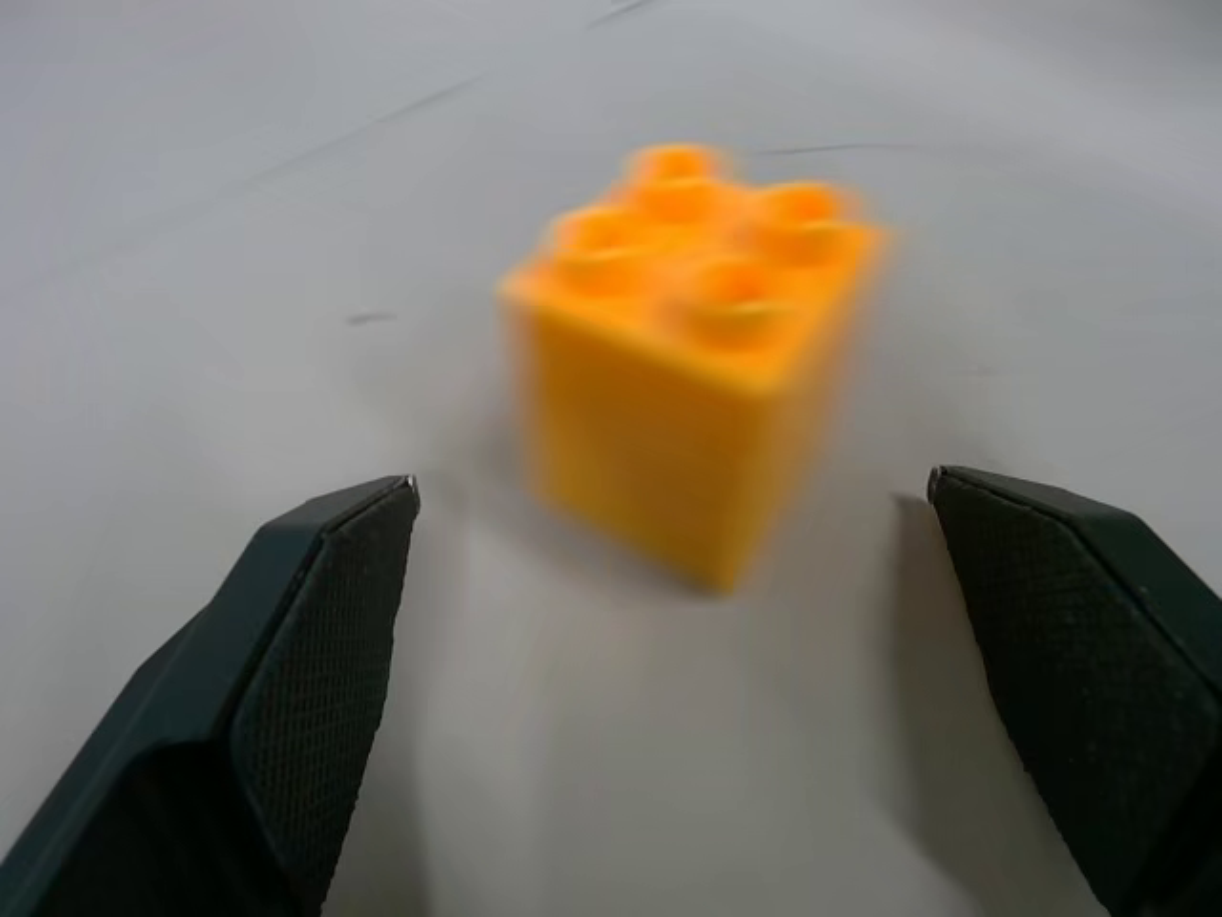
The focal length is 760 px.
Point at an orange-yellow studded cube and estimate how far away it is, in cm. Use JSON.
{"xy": [680, 310], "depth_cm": 7.5}
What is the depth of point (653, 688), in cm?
8.9
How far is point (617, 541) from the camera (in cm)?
10.0
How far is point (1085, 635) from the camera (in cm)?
6.8
